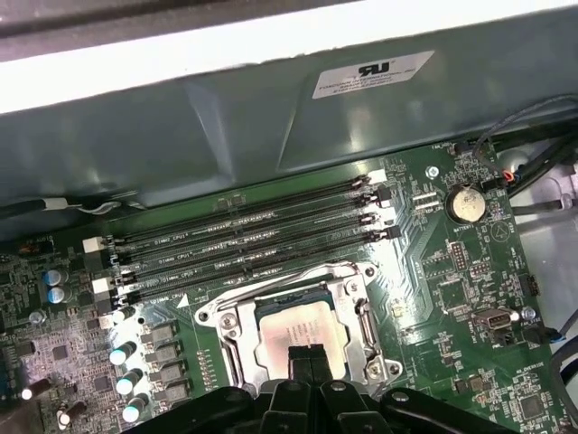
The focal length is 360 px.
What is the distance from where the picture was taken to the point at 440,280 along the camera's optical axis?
0.676 ft

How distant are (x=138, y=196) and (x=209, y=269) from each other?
52 mm

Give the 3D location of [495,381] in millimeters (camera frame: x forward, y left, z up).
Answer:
(205, -120, -93)

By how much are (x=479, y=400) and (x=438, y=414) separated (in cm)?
13.6

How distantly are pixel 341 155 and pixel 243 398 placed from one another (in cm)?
12.7

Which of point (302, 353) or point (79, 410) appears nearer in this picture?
point (302, 353)

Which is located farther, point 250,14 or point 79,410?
point 79,410

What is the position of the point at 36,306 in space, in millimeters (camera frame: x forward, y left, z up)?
(183, 130, -45)

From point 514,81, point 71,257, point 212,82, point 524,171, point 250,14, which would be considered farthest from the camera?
point 524,171

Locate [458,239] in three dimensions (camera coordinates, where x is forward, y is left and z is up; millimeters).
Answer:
(209, -100, -11)

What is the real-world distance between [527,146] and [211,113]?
9.08 inches

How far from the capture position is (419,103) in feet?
0.42

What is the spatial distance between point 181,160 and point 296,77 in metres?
0.07

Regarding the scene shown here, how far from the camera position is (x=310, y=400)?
0.10m

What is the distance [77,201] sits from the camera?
15.5 cm

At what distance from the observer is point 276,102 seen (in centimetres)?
9.8

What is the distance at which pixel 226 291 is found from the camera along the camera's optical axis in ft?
0.63

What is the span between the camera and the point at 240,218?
0.20 metres

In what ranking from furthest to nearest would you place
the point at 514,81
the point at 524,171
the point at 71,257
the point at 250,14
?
1. the point at 524,171
2. the point at 71,257
3. the point at 514,81
4. the point at 250,14

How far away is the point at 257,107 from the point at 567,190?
0.24m

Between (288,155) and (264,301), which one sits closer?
(288,155)

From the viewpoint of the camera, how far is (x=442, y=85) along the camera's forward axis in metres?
0.12

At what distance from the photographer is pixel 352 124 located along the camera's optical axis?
5.39 inches
